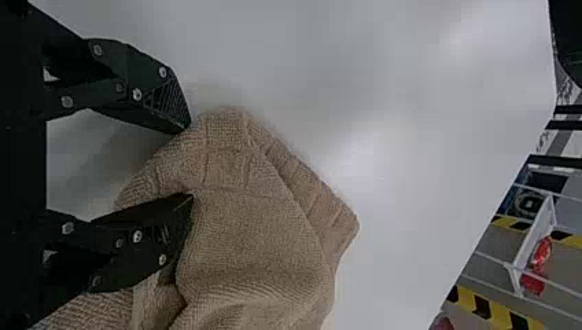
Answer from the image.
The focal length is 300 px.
How far from the camera would you say the point at <516, 46> is in centimeters?
Answer: 48.1 cm
Guess how far the point at <227, 200> is from the lens. Use centimeters.
Answer: 22.2 cm
Tell me how far into the scene the towel at <254, 241> sits, measured from the camera. Use centimeters.
Answer: 22.9 cm
Give the 3D distance separating the point at <507, 73> and the towel at <254, 241>. Use centimeters.
Answer: 49.1 cm
